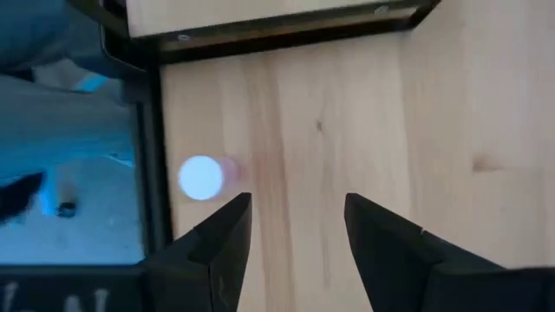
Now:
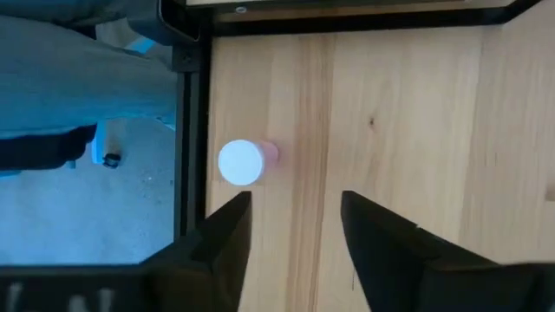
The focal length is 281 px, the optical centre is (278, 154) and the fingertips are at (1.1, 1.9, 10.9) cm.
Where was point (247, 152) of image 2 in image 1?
[207, 166]
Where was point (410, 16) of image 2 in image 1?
[337, 30]
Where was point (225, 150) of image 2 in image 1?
[186, 165]
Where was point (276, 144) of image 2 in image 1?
[234, 159]
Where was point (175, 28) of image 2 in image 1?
[120, 59]
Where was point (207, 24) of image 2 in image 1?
[152, 54]
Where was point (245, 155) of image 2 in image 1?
[205, 169]
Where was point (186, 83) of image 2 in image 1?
[138, 112]
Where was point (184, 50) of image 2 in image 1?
[132, 81]
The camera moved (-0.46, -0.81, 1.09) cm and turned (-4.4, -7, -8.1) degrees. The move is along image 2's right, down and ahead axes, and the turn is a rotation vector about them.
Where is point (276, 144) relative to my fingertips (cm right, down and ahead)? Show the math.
In image 1: (234, 159)
Lens distortion: small
With the camera's turn undone = (234, 159) rotated by (4.4, 7, 8.1) degrees = (270, 134)
Parallax in y = 134 - 144 = -10 px
Pixels from centre = 134 - 154 = -20 px
Depth = (focal length × move down - pixels from centre × move ahead) / parallax = (281 × (-0.81) - (-20) × 1.09) / (-10) = (-227.61 - (-21.8)) / (-10) = -205.81 / (-10) = 20.6 cm
Right of the camera = (x - centre x) × depth / focal length = (276 - 278) × 20.6 / 281 = -0.1 cm
Down from the camera = (y - centre y) × depth / focal length = (144 - 154) × 20.6 / 281 = -0.7 cm
From the fingertips = (right, down, depth) - fingertips = (-0.1, -0.7, 20.6) - (1.1, 1.9, 10.9) = (-1.2, -2.6, 9.7) cm
Between the fingers? no
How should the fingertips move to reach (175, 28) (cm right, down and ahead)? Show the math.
In image 1: (120, 59)
Lens distortion: small
With the camera's turn undone = (120, 59) rotated by (4.4, 7, 8.1) degrees = (174, 22)
Parallax in y = 22 - 28 = -6 px, too small to triangulate
Depth ≈ 17.8 cm
Right of the camera = (x - centre x) × depth / focal length = (175 - 278) × 17.8 / 281 = -6.5 cm
Down from the camera = (y - centre y) × depth / focal length = (28 - 154) × 17.8 / 281 = -8.0 cm
From the fingertips = (right, down, depth) - fingertips = (-6.5, -8.0, 17.8) - (1.1, 1.9, 10.9) = (-7.6, -9.9, 6.9) cm
Between the fingers? no
